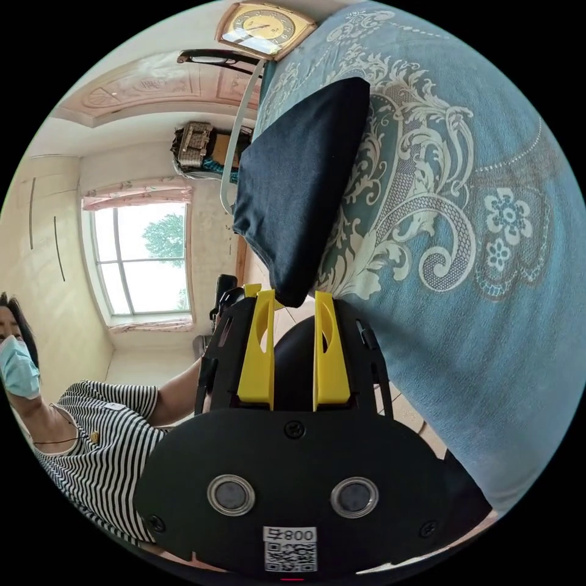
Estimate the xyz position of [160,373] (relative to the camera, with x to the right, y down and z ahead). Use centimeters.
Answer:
(-296.8, 165.2, 286.5)

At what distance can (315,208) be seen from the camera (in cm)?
19.5

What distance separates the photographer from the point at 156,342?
3.129 meters

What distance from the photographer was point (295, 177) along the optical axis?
0.218 m

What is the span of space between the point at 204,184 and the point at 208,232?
33.20 inches

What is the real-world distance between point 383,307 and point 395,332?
0.027 metres

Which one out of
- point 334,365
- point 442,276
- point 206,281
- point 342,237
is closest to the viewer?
point 334,365

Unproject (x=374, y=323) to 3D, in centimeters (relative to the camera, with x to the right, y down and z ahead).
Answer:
(7.9, 2.5, 15.9)

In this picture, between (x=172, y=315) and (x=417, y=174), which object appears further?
(x=172, y=315)

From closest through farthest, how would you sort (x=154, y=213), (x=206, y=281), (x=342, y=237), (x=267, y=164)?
(x=342, y=237) → (x=267, y=164) → (x=154, y=213) → (x=206, y=281)

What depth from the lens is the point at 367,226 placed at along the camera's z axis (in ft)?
0.547

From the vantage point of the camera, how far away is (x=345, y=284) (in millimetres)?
194

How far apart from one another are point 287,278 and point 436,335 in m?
0.187

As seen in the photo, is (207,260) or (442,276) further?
(207,260)

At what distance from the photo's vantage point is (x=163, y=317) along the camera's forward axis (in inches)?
124.74

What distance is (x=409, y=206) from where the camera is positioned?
0.122 meters

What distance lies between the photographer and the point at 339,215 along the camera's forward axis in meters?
0.201

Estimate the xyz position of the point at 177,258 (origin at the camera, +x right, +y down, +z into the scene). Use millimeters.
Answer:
(-2236, -751, 2779)

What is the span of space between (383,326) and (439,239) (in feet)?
0.305

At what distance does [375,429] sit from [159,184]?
3271mm

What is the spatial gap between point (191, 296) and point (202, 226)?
145.2cm

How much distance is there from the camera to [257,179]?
1.111ft
